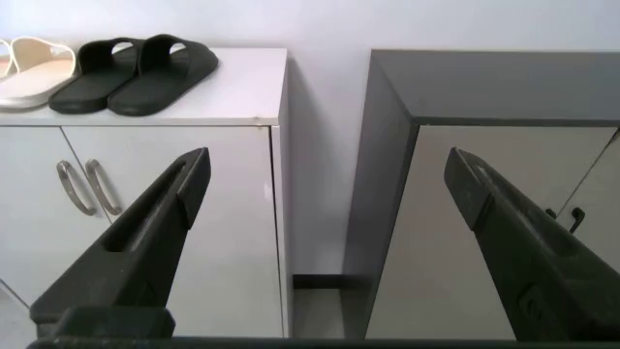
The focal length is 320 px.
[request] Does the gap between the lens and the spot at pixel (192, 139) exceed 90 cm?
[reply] no
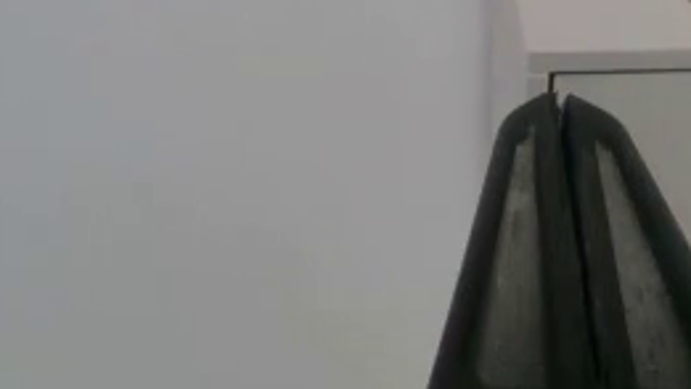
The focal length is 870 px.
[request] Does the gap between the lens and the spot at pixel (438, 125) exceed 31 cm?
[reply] yes
